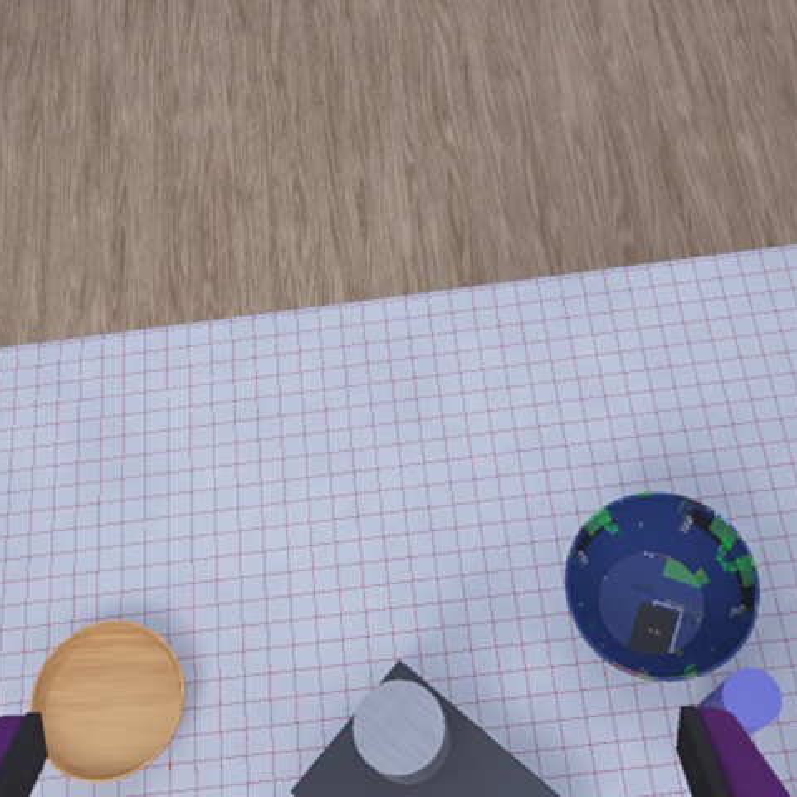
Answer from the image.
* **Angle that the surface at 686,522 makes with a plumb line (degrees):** 23
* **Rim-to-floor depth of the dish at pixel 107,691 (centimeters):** 0.9
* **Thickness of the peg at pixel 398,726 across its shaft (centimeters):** 3.6
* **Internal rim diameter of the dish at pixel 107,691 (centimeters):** 6.8
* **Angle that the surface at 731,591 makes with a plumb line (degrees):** 28
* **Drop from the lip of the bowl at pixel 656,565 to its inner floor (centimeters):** 3.4
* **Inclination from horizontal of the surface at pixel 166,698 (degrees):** 0
